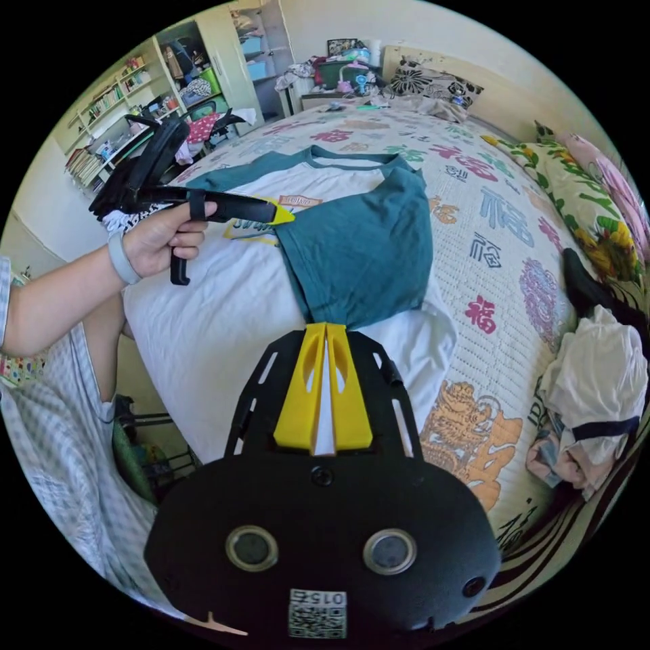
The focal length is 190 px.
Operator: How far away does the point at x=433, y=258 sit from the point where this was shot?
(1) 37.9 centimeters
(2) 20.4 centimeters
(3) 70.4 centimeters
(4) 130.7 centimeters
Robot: 2
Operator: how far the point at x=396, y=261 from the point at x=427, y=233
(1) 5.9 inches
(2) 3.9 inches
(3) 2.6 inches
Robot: 3
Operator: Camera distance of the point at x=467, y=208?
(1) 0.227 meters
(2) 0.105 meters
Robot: 1
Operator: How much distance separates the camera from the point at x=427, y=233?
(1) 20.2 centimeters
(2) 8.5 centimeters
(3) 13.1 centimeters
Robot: 1
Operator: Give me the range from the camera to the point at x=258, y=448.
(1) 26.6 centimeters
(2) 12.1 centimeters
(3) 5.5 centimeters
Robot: 3
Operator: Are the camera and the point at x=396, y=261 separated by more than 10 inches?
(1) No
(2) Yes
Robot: 1
